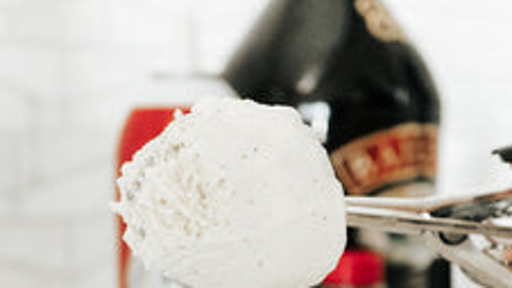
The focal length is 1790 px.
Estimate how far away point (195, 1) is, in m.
0.81
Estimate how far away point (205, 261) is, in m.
0.42
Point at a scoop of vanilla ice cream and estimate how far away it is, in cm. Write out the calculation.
Location: (234, 202)
Edges: (123, 173), (345, 232)
Apparent span = √((345 − 123)² + (232 − 173)²) = 230 px
True span ≈ 5.4 cm
Distance from the camera = focal length × true span / apparent span = 1790 × 5.4 / 230 = 42.0 cm
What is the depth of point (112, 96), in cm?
77.2
